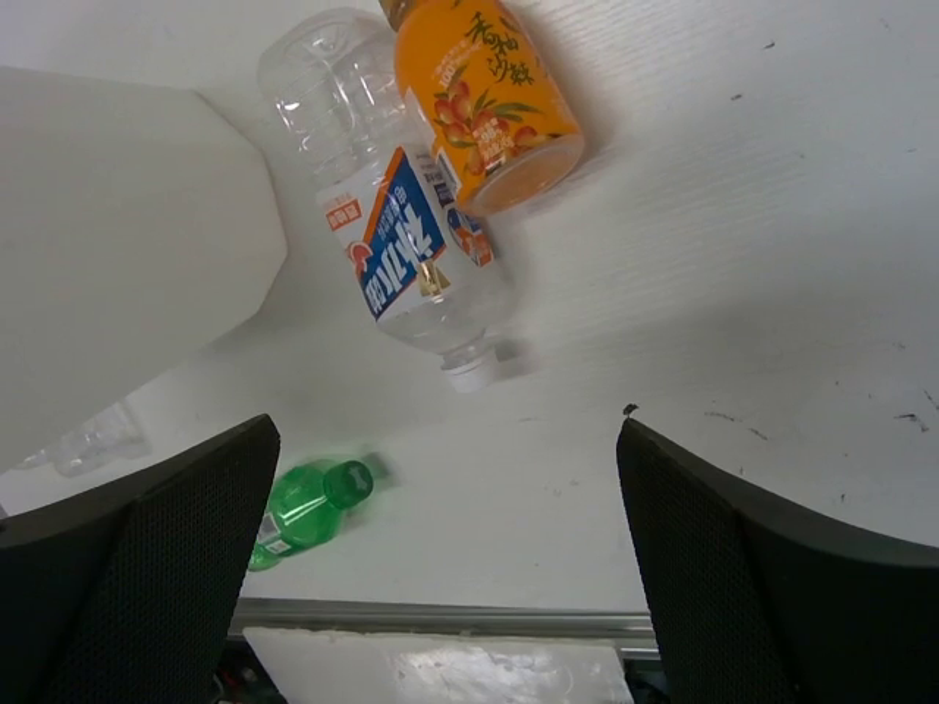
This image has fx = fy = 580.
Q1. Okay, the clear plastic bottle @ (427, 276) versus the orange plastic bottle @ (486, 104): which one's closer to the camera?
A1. The orange plastic bottle

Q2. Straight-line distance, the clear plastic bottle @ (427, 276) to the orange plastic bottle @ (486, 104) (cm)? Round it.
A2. 8 centimeters

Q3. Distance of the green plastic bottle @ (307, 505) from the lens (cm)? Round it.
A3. 41 centimeters

